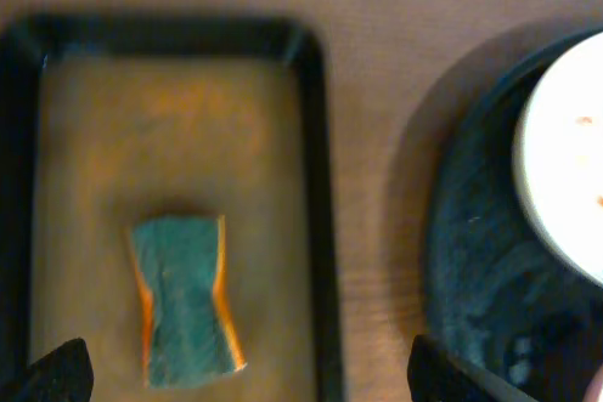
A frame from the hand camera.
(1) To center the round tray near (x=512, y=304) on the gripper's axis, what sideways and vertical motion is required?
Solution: It's 174 millimeters right and 94 millimeters down in the gripper's frame.
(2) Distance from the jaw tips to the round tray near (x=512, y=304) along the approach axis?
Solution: Something like 140 millimeters.
